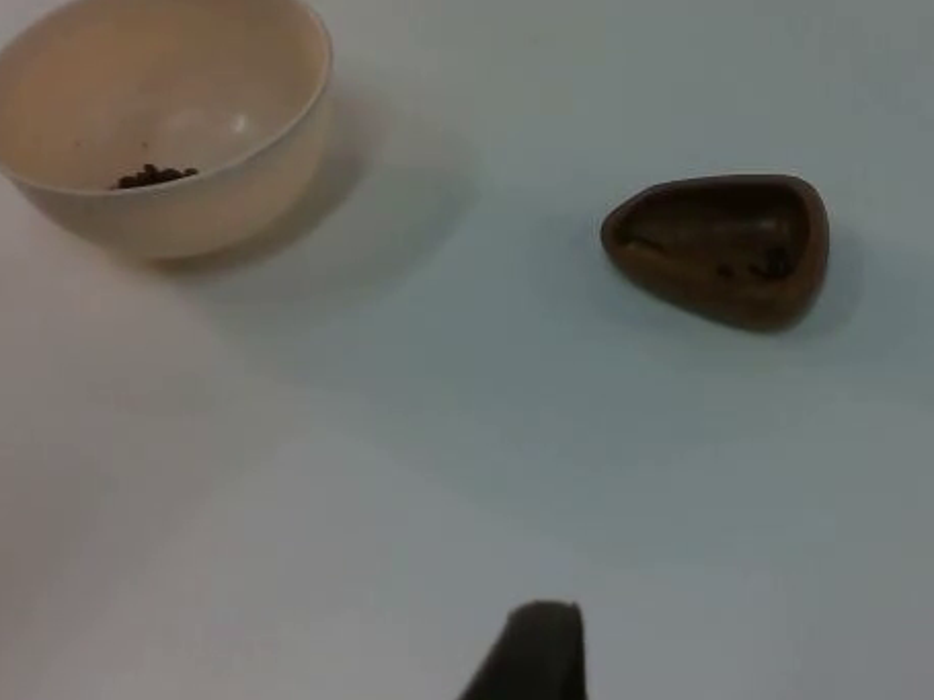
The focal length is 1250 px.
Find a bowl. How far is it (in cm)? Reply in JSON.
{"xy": [163, 74], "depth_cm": 58.4}
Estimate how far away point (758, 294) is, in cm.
49.4
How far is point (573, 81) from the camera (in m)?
0.62
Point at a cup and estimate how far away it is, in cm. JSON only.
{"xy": [721, 249], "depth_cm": 52.8}
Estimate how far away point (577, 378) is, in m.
0.50
